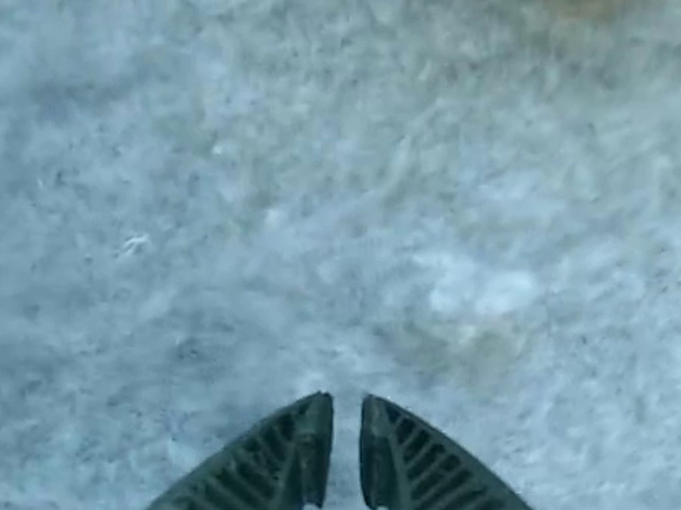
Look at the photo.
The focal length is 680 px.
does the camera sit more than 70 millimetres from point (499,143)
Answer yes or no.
Yes.
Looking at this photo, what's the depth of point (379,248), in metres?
0.145 metres.
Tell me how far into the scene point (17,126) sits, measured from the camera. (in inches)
6.3 inches.
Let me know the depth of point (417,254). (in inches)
5.6 inches.
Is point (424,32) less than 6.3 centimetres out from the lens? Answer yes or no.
No.
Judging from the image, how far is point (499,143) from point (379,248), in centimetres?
3.4 centimetres.
